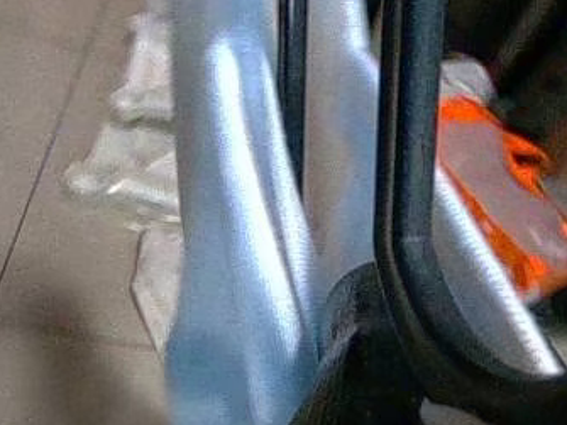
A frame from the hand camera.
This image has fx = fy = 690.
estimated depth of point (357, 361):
7.1 centimeters.
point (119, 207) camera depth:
104.4 centimeters.
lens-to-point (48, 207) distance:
101.8 centimeters.
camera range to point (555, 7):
105.2 centimeters.
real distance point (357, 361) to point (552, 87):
112.1 centimeters.
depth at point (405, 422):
6.6 centimeters.
